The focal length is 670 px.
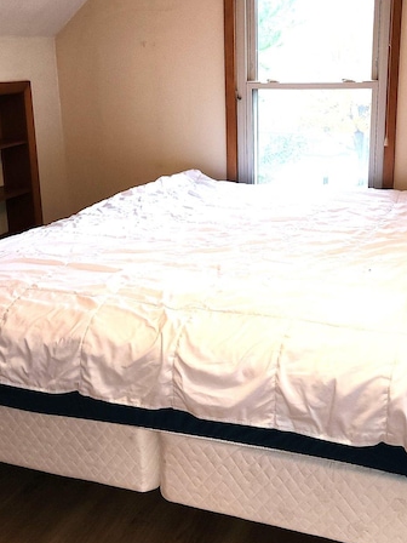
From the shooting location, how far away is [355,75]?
11.5 feet

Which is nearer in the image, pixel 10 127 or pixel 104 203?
pixel 104 203

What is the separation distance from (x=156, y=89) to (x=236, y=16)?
621 mm

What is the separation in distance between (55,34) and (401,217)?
2.36 m

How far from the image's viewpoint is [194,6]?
3645 millimetres

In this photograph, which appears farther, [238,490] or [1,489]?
[1,489]

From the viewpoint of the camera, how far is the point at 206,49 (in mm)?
3685

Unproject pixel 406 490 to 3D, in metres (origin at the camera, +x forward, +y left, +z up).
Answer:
(1.62, -0.49, -0.52)

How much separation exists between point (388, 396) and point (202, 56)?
2644 millimetres

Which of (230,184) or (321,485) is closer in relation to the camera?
(321,485)

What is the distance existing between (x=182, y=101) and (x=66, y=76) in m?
0.76

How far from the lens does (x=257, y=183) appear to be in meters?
3.83

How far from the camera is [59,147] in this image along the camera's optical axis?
13.5 feet

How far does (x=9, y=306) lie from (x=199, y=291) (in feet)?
1.80

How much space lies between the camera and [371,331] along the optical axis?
5.52ft

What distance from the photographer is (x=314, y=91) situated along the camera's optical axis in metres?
3.59

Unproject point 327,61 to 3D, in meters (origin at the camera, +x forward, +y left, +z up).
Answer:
(3.54, -0.67, 1.13)

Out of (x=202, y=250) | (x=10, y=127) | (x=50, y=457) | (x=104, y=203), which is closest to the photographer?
(x=50, y=457)

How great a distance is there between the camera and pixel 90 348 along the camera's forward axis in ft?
6.04

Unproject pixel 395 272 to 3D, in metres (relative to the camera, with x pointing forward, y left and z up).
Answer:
(2.11, -0.61, 0.00)

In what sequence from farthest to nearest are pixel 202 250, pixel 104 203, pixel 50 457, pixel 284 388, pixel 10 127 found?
pixel 10 127 > pixel 104 203 > pixel 202 250 > pixel 50 457 > pixel 284 388

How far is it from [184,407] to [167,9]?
2.65 meters

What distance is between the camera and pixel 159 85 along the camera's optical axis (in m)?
3.84
